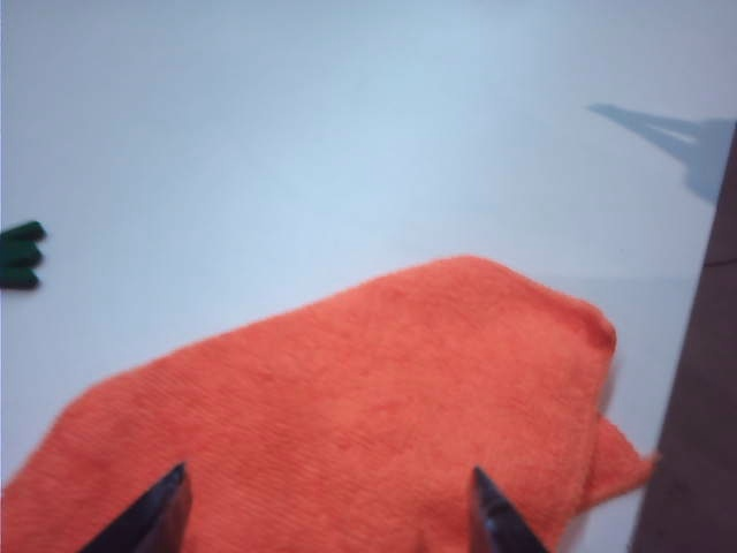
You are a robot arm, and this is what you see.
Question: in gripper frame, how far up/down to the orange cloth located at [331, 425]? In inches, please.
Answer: down 1.3

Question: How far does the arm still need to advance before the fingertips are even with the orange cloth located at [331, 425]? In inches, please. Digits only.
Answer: 1.9

